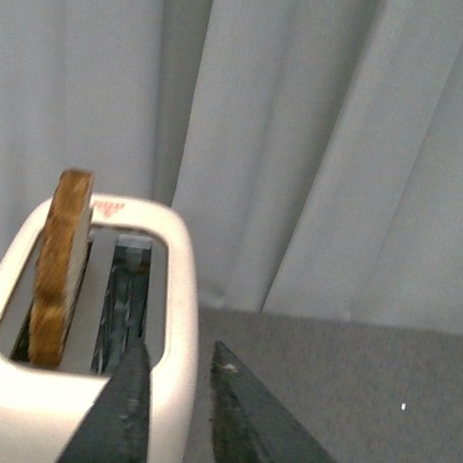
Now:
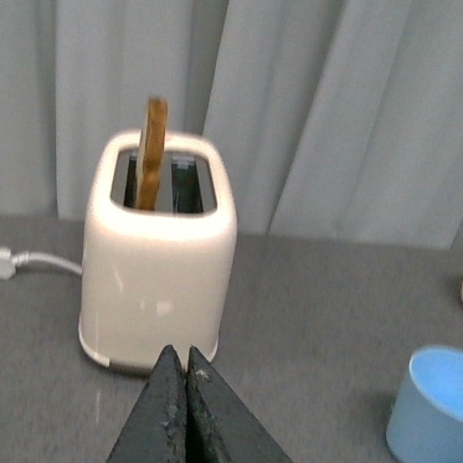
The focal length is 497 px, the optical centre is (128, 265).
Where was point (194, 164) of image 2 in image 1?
[149, 249]
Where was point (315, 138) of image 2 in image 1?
[326, 200]
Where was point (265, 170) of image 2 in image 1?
[258, 235]
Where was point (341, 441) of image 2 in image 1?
out of view
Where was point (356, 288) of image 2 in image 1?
[375, 403]
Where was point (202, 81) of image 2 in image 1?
[177, 119]
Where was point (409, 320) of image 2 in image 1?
[449, 461]
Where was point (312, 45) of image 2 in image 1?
[325, 76]
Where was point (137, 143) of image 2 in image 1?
hidden
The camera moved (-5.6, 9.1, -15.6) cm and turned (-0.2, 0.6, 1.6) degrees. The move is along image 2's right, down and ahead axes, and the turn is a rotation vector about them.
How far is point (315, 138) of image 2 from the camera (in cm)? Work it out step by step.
Same point in image 1: (326, 200)
Lens distortion: small
Corrected for the turn = (326, 200) rotated by (0.2, -0.6, -1.6) degrees = (318, 193)
Shift in y = 193 - 138 = 55 px
Pixels from centre = 193 - 265 = -72 px
Depth = (focal length × move down - pixels from centre × move ahead) / shift = (497 × 9.1 - (-72) × (-15.6)) / 55 = (4522.7 - 1123.2) / 55 = 3399.5 / 55 = 61.8 cm
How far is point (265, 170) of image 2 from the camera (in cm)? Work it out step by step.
Same point in image 1: (258, 235)
Lens distortion: small
Corrected for the turn = (258, 235) rotated by (0.2, -0.6, -1.6) degrees = (252, 230)
Shift in y = 230 - 170 = 60 px
Pixels from centre = 230 - 265 = -35 px
Depth = (focal length × move down - pixels from centre × move ahead) / shift = (497 × 9.1 - (-35) × (-15.6)) / 60 = (4522.7 - 546) / 60 = 3976.7 / 60 = 66.3 cm
